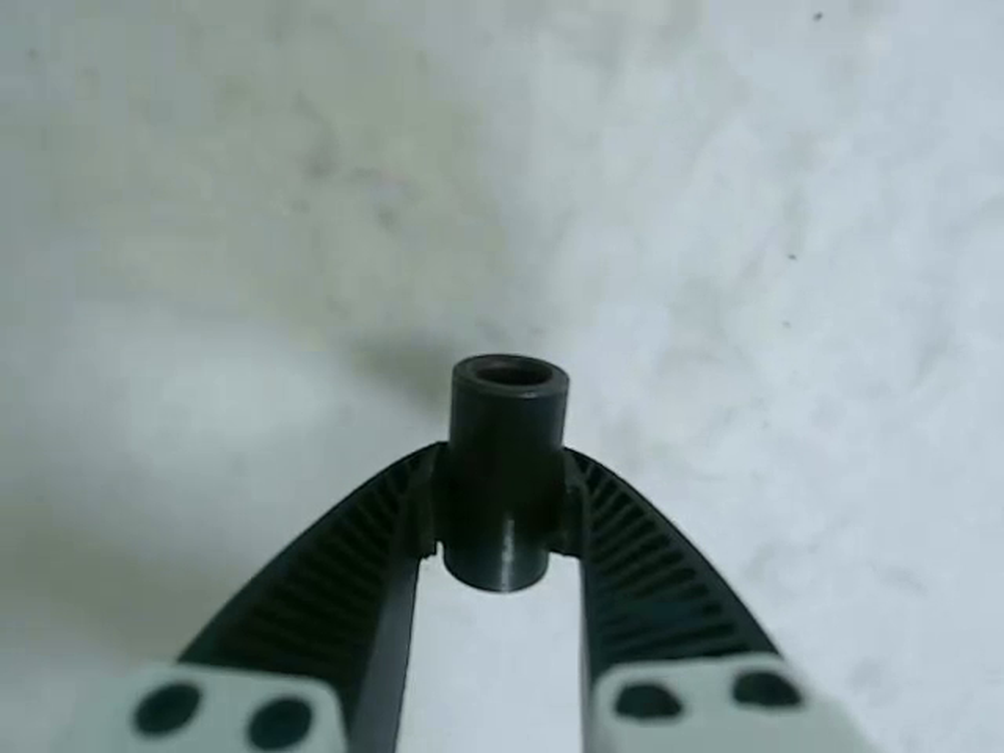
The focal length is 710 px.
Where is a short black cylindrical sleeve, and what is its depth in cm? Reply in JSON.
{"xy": [509, 411], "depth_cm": 11.2}
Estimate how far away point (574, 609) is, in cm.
15.7
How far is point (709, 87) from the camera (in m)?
0.12
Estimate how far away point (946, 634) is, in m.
0.16
